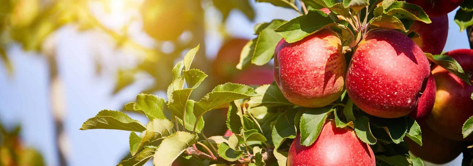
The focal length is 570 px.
For the log: distance between the red apple seen at (387, 74) and the sunlit leaf seen at (113, 122)? I need it in centimetres.
25.1 cm

check: width of the red apple seen at (387, 74) < 6 cm?
No

